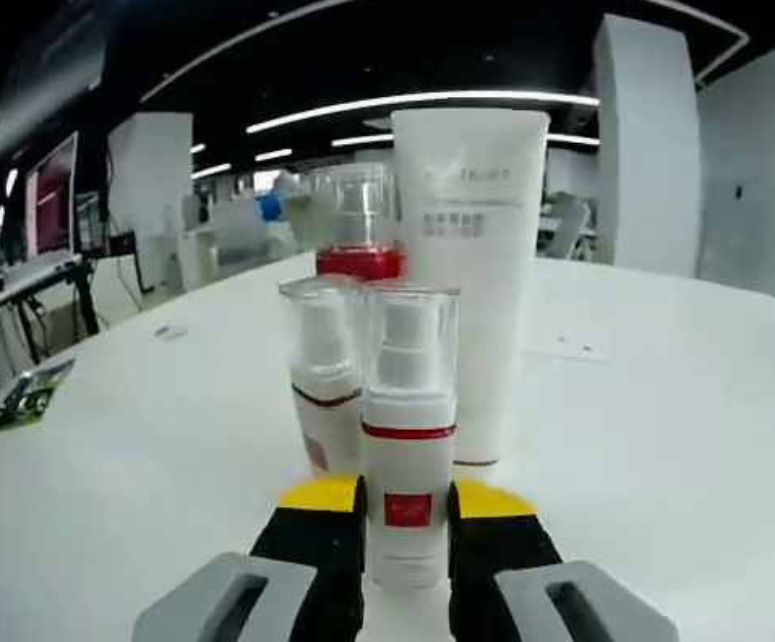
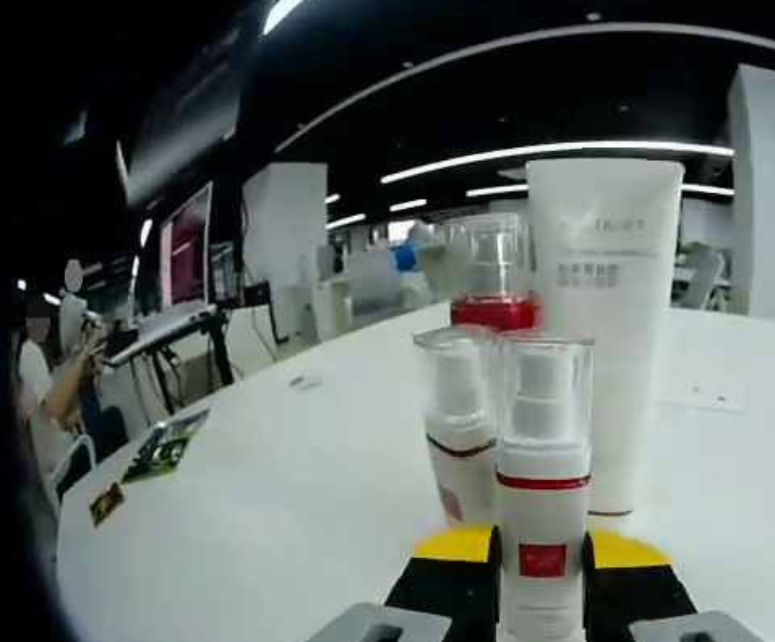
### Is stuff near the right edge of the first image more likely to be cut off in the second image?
yes

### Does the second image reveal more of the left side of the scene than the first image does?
yes

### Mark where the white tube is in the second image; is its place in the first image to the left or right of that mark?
left

